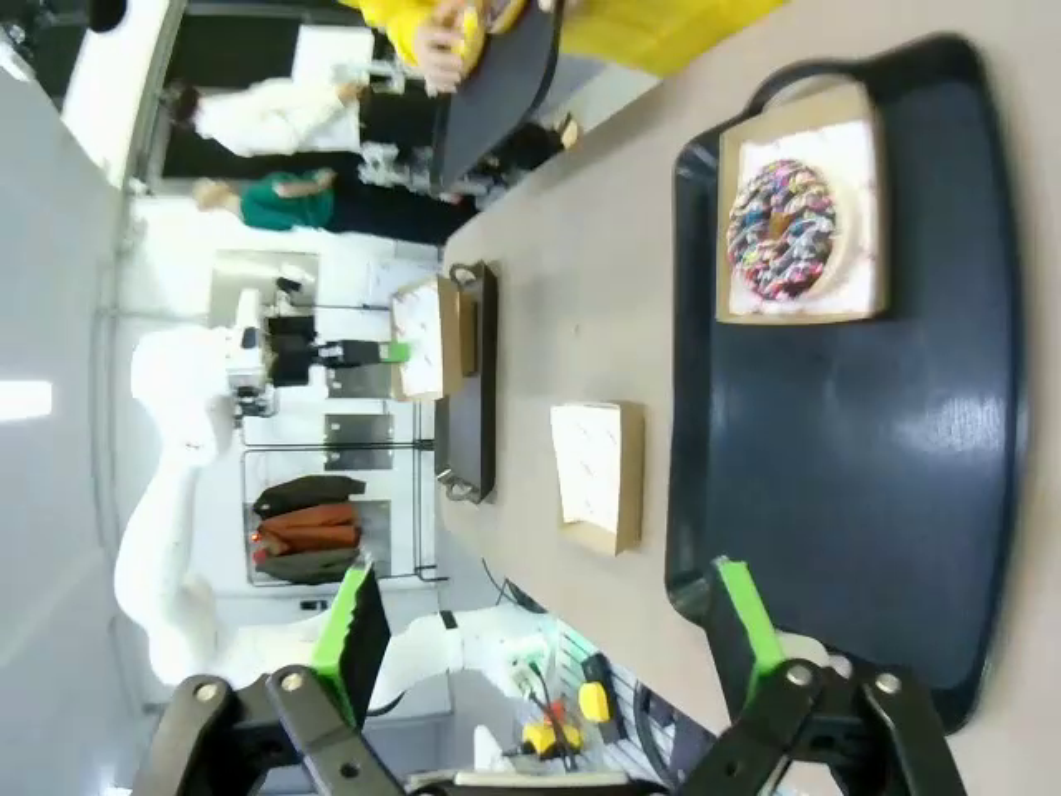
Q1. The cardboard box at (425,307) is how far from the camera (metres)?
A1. About 0.710 m.

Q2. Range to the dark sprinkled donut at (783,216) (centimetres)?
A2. 33.6 cm or so.

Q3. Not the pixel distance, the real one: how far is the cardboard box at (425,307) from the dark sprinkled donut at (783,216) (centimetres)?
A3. It comes to 47.0 cm.

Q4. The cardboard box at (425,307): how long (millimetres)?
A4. Probably 146 mm.

